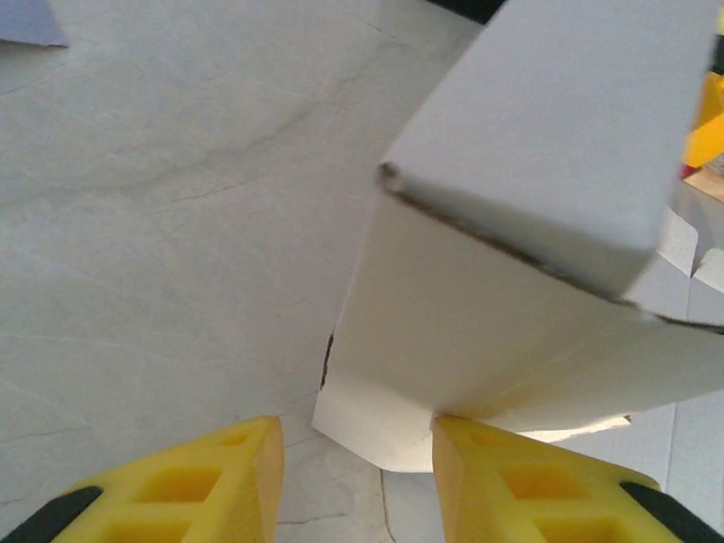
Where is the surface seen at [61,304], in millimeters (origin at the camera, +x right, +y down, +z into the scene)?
(-97, 11, 146)

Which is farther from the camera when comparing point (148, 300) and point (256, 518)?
point (148, 300)

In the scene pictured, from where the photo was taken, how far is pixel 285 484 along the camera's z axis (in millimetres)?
148

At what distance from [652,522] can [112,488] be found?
7.3 centimetres

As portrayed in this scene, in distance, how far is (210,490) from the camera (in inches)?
2.62

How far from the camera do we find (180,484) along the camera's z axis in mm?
72

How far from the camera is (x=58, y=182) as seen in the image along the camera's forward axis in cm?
16.0

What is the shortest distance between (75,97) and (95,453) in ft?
0.443

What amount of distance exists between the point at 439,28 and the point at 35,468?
294 mm

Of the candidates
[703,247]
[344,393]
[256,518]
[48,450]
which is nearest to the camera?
[256,518]

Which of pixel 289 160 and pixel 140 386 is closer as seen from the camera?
pixel 140 386

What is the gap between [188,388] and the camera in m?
0.149

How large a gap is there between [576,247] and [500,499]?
0.037 m

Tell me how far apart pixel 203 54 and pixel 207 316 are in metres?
0.126

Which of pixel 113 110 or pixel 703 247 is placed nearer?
pixel 113 110

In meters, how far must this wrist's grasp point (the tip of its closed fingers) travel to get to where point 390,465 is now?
0.069

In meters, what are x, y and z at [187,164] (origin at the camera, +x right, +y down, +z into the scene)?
(-0.069, -0.044, 0.180)

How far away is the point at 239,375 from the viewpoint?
0.157 meters

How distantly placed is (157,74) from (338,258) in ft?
0.371

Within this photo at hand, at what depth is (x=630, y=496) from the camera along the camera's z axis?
6.0 cm

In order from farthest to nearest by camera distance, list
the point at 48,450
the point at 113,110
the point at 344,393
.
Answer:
the point at 113,110
the point at 48,450
the point at 344,393

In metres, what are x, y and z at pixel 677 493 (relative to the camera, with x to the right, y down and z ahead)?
(0.148, 0.102, 0.203)

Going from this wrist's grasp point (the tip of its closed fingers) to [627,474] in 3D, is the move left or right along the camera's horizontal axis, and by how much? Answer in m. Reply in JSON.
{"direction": "right", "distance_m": 0.040}

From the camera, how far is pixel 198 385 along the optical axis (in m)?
0.151

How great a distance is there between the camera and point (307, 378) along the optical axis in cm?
16.4

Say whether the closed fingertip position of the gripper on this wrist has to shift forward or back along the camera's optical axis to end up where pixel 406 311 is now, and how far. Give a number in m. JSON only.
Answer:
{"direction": "back", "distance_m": 0.027}

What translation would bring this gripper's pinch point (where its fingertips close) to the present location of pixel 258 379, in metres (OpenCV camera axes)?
(-0.035, 0.003, 0.065)
